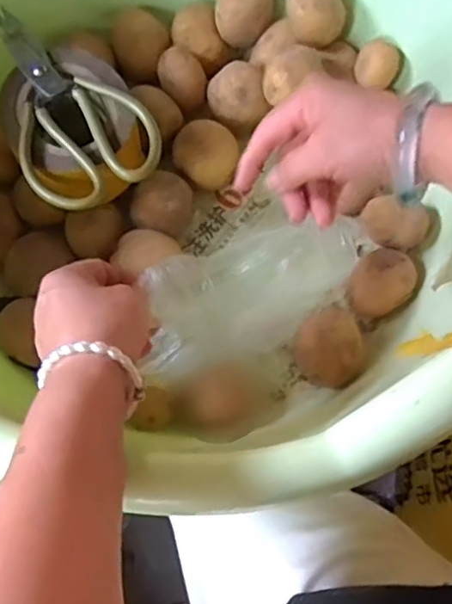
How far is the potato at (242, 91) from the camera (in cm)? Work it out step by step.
Endpoints: (238, 60), (238, 130)
Physical size ≈ 6.6 cm
Apparent size = 130 - 60 = 70 px
Focal length ≈ 600 px
Distance = focal length * physical size / apparent size = 600 * 6.6 / 70 = 56.6 cm
